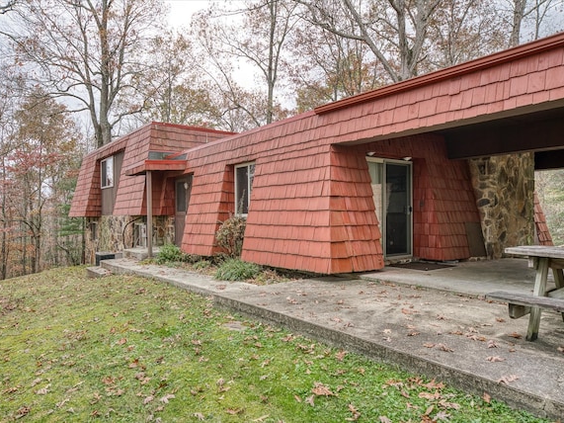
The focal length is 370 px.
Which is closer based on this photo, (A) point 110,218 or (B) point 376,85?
(A) point 110,218

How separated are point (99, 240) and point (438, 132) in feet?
42.4

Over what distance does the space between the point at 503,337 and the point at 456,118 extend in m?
2.52

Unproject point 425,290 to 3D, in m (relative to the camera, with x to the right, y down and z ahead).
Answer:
(1.86, 1.02, 4.87)

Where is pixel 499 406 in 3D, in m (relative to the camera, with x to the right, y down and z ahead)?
(1.28, 1.15, 2.22)

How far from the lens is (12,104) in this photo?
1616 centimetres

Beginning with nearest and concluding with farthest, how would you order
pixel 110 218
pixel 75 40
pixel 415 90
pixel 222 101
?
1. pixel 415 90
2. pixel 110 218
3. pixel 75 40
4. pixel 222 101

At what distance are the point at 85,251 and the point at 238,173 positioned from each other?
11.7m

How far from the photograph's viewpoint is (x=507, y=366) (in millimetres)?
2465

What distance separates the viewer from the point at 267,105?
19.2 m

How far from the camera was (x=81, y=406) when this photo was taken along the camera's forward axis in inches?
109

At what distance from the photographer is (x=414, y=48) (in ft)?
39.6

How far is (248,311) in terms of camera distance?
4365mm

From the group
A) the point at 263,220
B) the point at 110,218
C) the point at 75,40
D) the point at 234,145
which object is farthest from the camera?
the point at 75,40

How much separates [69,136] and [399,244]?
19.5m

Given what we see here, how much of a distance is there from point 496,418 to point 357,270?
361 cm

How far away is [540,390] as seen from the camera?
213cm

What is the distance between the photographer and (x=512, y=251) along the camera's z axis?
3257 millimetres

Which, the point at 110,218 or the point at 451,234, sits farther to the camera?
the point at 110,218

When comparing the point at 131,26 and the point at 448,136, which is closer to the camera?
the point at 448,136

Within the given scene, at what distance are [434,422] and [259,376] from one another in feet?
4.35

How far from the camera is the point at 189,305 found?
5.15 m

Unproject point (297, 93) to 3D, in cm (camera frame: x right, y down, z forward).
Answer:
(79, -598, 1875)
